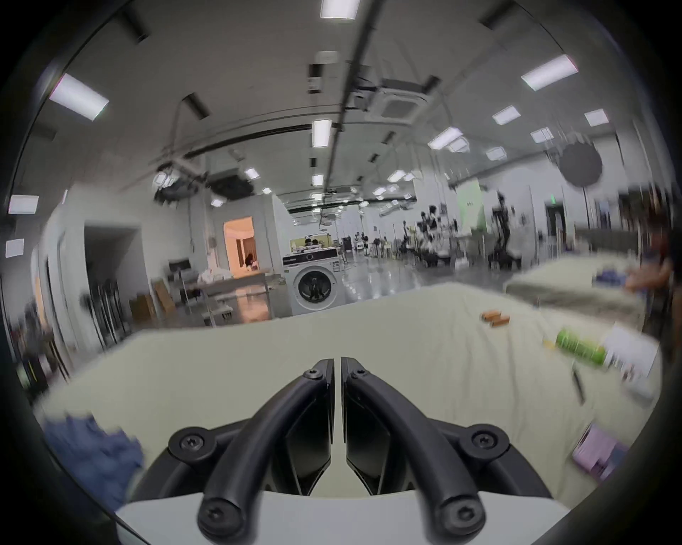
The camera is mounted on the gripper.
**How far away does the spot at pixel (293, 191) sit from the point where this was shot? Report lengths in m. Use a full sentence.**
The spot at pixel (293, 191) appears at a camera distance of 8.247 m.

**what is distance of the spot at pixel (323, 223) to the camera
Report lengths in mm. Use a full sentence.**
In camera coordinates, the spot at pixel (323, 223) has a depth of 8026 mm.

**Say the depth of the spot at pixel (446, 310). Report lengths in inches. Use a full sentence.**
Along the camera's viewing axis, the spot at pixel (446, 310) is 27.6 in out.

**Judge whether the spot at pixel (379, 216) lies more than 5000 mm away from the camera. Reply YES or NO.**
YES

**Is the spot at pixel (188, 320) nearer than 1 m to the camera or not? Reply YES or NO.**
NO

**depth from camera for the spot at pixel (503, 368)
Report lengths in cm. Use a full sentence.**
Measured from the camera, the spot at pixel (503, 368) is 31.1 cm away.

